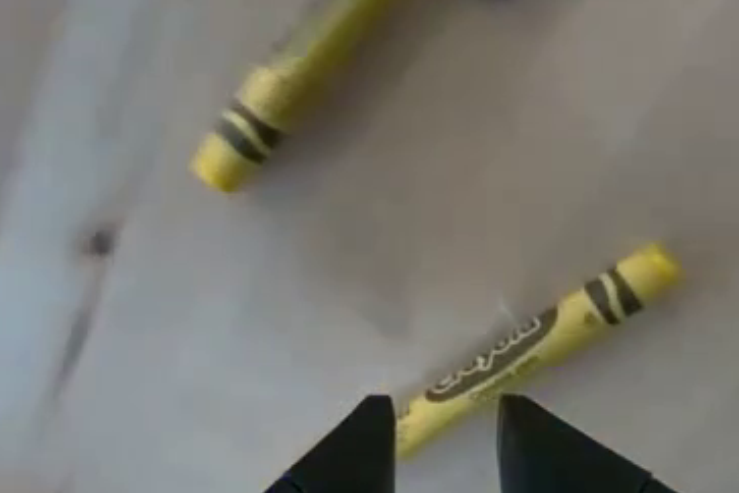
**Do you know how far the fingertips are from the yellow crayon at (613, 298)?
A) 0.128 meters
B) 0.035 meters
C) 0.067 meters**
B) 0.035 meters

